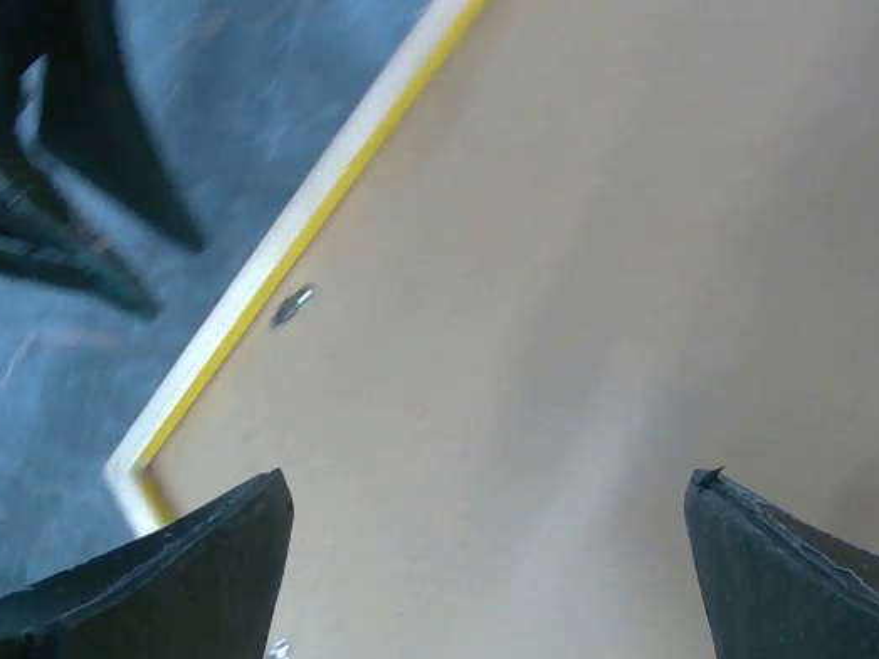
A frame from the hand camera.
Right now, the brown backing board located at (782,242) is 13 centimeters from the gripper tips.
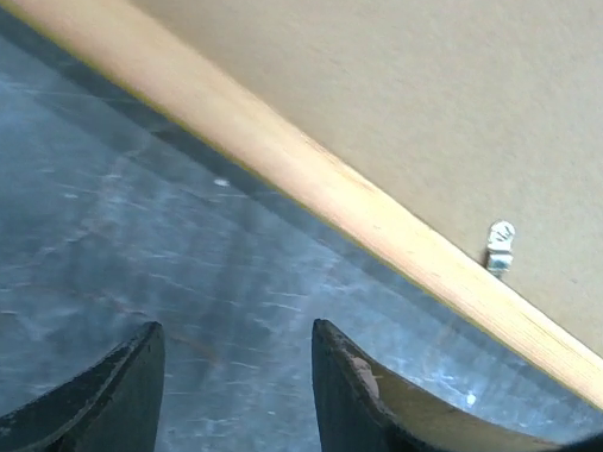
Right now, the small metal clip is 9 centimeters from the gripper tips.
